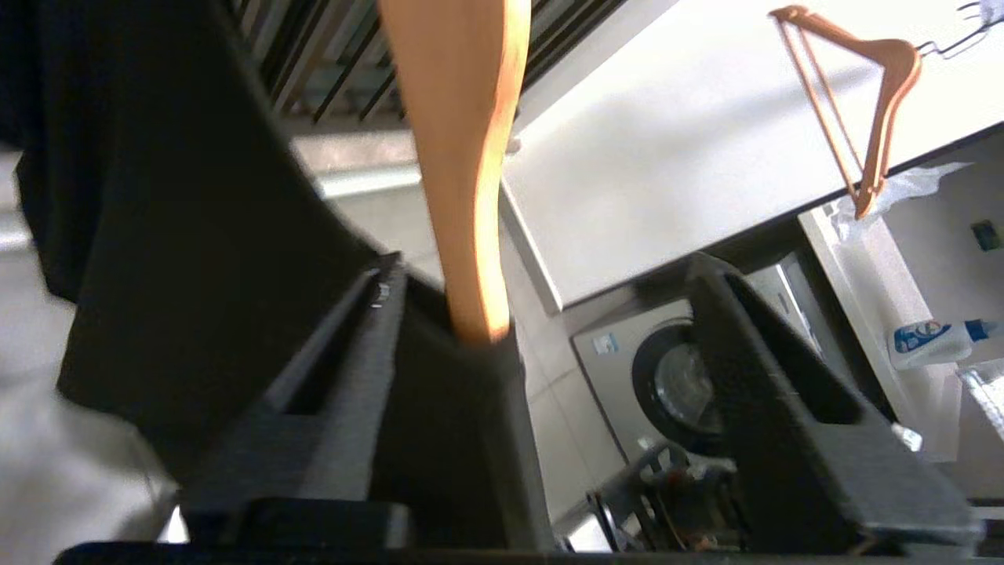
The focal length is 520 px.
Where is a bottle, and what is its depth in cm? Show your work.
Location: (933, 340)
Edges: (944, 323), (950, 362)
Apparent size = sqrt((950 - 944)^2 + (362 - 323)^2) = 39 px
True size ≈ 9.3 cm
Distance from the camera = focal length * true size / apparent size = 520 * 9.3 / 39 = 124.0 cm
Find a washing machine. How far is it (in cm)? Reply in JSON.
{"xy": [674, 377], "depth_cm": 161.9}
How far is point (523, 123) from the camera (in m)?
1.597
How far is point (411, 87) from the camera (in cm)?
15.9
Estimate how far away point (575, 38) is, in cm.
135.3
